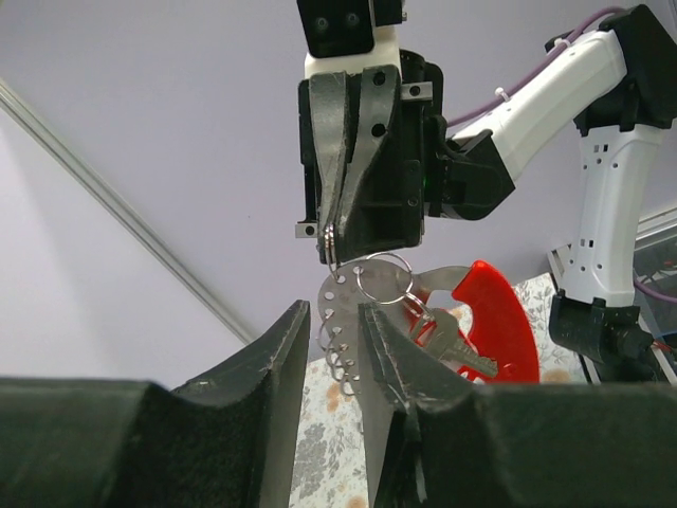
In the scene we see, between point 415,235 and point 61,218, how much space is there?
0.844m

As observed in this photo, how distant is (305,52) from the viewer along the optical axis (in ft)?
2.234

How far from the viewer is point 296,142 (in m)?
0.771

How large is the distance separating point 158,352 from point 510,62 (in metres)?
0.859

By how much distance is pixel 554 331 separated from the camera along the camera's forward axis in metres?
0.492

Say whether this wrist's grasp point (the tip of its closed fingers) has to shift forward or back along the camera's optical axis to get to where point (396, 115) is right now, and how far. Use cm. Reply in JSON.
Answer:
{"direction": "forward", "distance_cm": 6.5}

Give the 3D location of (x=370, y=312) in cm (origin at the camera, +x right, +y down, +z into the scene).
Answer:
(0.9, 1.7, 12.8)

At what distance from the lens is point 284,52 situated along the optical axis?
687 mm

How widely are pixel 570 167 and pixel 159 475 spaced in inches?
31.75

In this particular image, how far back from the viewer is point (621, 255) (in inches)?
17.36

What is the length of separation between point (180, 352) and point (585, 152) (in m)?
0.848

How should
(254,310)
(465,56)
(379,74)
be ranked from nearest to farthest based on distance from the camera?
(379,74) → (465,56) → (254,310)

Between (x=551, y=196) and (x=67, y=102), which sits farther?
(x=67, y=102)

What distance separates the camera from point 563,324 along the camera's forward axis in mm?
480

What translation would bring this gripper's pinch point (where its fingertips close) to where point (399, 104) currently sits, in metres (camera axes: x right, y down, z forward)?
(0.034, -0.100, 0.066)

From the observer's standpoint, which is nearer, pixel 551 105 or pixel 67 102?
pixel 551 105

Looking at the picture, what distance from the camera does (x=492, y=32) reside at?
614 millimetres

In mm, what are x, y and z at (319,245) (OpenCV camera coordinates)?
(-9, -6, 167)

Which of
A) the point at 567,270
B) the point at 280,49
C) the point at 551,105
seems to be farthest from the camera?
the point at 280,49

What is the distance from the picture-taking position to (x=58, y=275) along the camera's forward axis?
77.0 cm

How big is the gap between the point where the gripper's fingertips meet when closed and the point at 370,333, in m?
0.041

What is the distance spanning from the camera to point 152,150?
2.759 feet

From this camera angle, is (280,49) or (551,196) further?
(551,196)

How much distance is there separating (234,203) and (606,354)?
27.83 inches

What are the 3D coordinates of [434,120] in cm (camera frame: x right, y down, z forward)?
(7.0, -10.5, 31.0)

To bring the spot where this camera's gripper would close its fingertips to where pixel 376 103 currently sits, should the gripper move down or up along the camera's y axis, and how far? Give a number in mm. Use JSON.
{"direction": "up", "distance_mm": 99}

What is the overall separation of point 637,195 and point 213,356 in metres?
0.884
